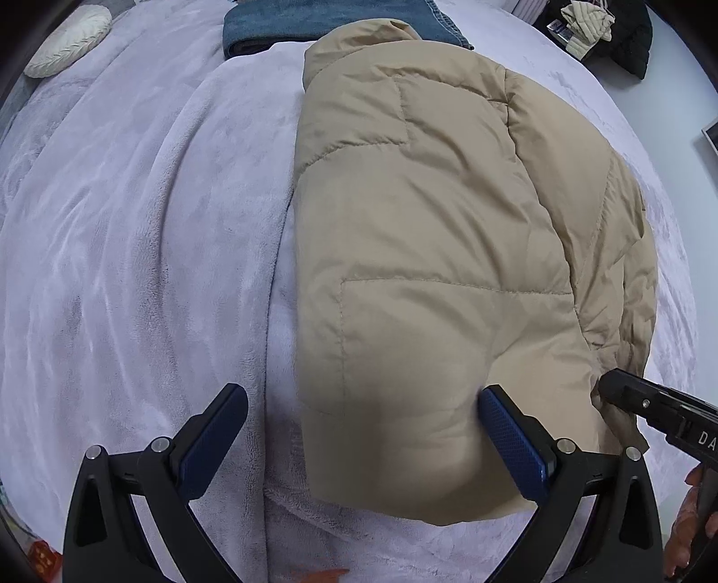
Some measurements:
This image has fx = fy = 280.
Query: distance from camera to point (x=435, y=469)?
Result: 4.0 inches.
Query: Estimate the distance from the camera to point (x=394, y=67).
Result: 4.9 inches.
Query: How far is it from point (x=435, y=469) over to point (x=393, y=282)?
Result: 3.2 inches.
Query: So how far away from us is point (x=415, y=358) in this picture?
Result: 4.0 inches.
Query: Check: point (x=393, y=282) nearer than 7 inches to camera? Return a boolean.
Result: True
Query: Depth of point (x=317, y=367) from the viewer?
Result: 4.5 inches.
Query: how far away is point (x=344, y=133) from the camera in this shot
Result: 4.8 inches.
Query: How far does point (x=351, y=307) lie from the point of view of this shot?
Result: 4.2 inches.
